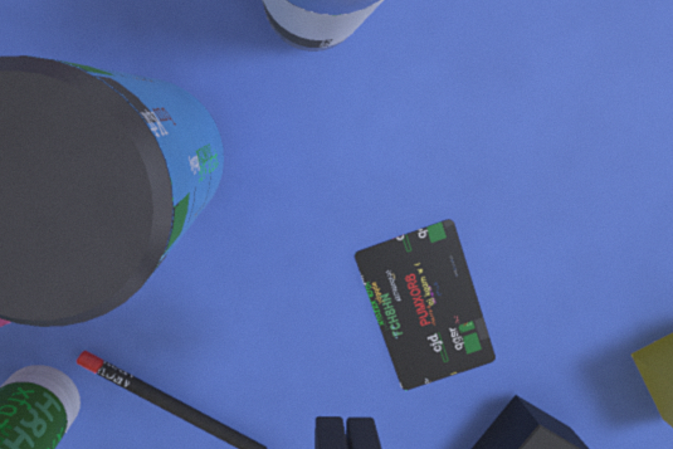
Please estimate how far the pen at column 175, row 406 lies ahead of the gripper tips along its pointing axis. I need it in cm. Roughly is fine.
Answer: It's 9 centimeters.
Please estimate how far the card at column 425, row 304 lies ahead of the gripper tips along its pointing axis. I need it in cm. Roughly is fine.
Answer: It's 9 centimeters.
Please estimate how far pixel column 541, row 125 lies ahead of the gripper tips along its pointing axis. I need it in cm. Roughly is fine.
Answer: It's 9 centimeters.
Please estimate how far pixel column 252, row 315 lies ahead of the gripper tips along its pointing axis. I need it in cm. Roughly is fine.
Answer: It's 9 centimeters.
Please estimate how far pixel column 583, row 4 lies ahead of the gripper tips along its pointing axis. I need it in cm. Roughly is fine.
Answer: It's 9 centimeters.
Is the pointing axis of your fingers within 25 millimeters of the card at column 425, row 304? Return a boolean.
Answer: False
